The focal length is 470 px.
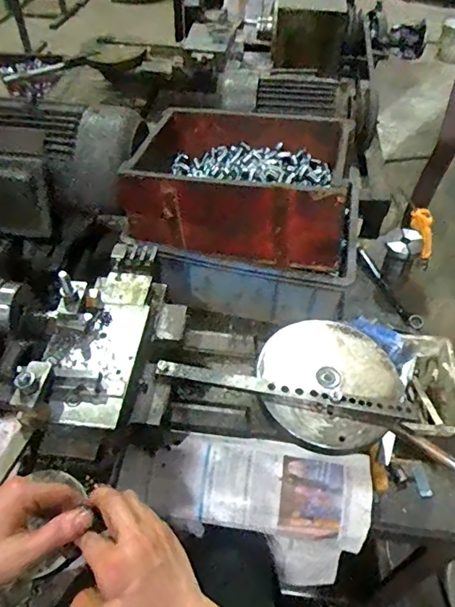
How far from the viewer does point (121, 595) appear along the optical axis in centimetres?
32.8

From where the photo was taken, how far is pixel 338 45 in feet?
4.134

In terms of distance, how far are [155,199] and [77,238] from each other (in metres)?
0.228

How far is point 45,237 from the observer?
0.849 m

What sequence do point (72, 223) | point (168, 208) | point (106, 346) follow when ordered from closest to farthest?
point (106, 346), point (168, 208), point (72, 223)

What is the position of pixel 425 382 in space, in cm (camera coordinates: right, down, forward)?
(32.1, 12.8, 77.2)

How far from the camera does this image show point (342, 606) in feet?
3.804

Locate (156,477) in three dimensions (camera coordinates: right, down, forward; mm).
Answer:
(-97, 239, 660)

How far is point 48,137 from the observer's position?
0.787m

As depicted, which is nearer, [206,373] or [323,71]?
[206,373]

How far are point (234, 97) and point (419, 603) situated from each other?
4.294 feet

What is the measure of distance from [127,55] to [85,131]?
79.5cm

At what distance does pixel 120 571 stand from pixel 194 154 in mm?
755

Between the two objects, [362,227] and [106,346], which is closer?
[106,346]

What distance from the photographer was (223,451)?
0.677 m

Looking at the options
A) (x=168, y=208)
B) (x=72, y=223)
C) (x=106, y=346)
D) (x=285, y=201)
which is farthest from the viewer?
(x=72, y=223)

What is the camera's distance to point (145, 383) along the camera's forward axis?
0.623m

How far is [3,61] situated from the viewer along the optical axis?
7.731 ft

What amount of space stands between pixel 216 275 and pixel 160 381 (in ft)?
0.871

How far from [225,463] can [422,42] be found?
4.024 feet

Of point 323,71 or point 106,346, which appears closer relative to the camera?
point 106,346

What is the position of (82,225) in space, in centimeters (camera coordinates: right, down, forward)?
(-27.0, -14.6, 88.1)

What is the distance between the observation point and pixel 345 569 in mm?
1161
